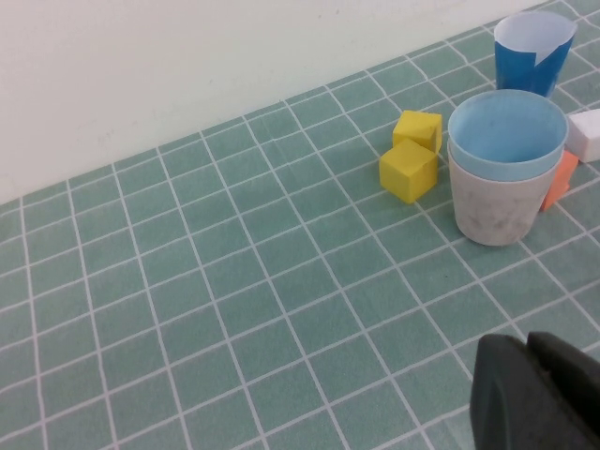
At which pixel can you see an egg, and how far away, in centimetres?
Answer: I don't see the egg anywhere in the frame.
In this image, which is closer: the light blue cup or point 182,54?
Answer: The light blue cup
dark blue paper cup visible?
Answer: Yes
